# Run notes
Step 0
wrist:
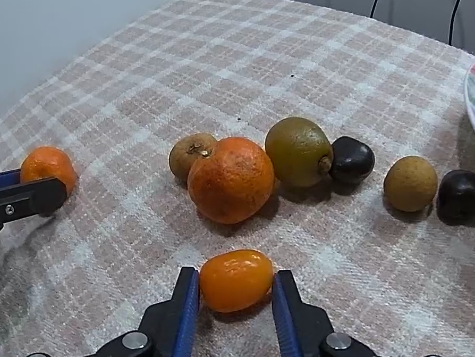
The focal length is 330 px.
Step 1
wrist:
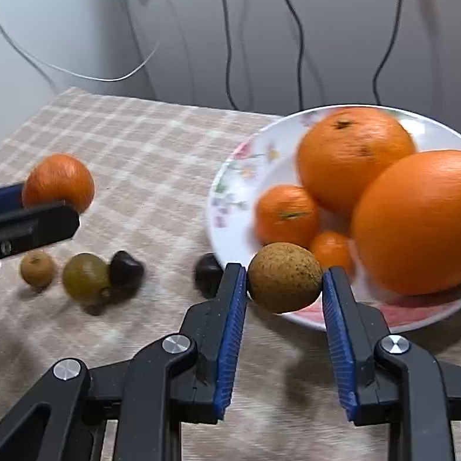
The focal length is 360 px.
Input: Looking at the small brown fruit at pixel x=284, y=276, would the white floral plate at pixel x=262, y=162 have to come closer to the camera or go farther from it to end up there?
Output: Closer.
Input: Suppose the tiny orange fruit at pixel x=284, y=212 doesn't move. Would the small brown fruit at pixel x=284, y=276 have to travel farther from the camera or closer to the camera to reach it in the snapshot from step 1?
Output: Farther.
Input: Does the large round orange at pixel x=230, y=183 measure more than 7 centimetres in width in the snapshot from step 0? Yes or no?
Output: No.
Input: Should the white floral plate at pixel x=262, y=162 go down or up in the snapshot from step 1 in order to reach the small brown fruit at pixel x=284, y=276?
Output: Down.
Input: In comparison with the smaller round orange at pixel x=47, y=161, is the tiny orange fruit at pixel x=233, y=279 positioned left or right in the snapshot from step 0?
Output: Right.
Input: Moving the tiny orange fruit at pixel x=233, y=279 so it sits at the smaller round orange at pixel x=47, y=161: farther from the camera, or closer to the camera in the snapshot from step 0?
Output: Farther.
